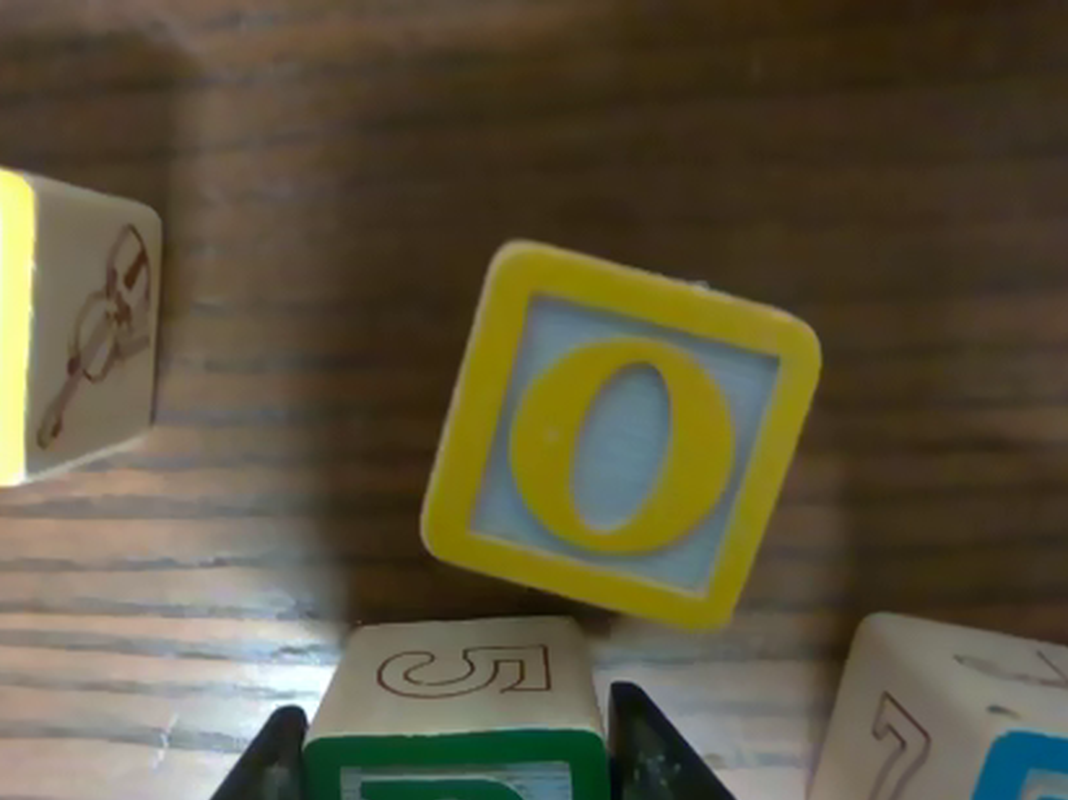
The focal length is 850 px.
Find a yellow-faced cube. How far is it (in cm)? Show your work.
Location: (637, 377)
Endpoints: (455, 390), (780, 483)
Size in the image = sqrt((780 - 455)**2 + (483 - 390)**2) = 338 px
Actual size ~ 3.0 cm
Distance = focal length * actual size / size in the image = 850 * 3.0 / 338 = 7.5 cm
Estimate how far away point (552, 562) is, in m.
0.077
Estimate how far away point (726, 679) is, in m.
0.109
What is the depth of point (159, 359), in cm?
10.8
